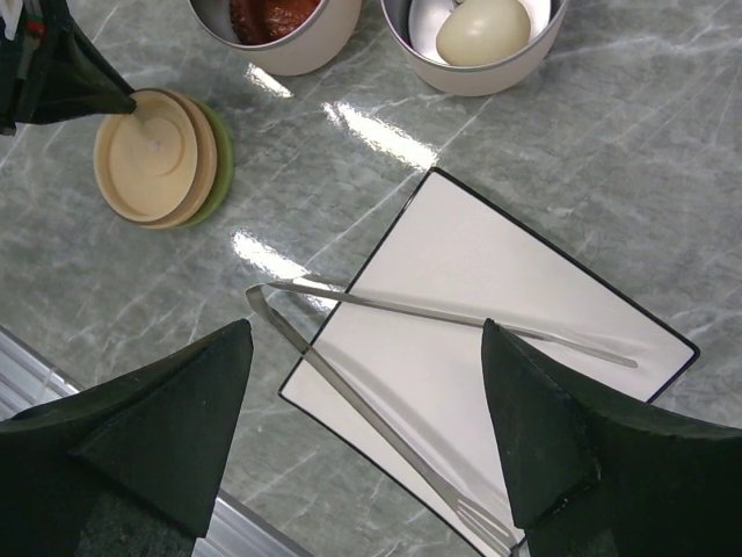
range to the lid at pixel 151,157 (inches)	15
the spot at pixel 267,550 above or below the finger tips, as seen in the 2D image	below
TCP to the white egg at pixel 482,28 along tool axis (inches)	9
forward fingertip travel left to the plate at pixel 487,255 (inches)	5
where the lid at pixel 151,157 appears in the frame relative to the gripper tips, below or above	above
